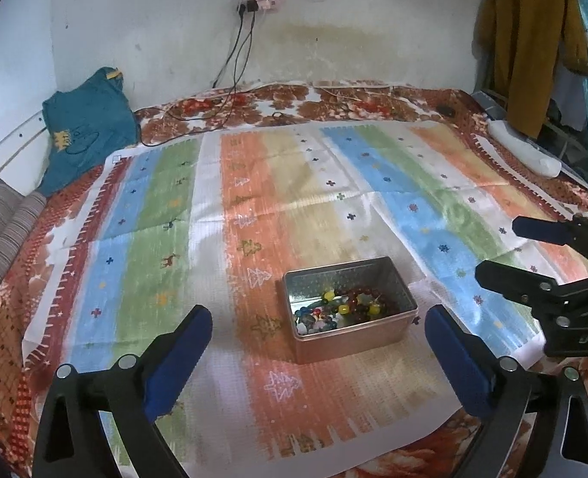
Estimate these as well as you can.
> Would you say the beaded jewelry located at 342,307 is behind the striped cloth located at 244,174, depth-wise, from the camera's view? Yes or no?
no
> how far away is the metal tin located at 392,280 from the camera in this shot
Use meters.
0.314 m
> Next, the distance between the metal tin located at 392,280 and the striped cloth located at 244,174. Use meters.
0.415 m
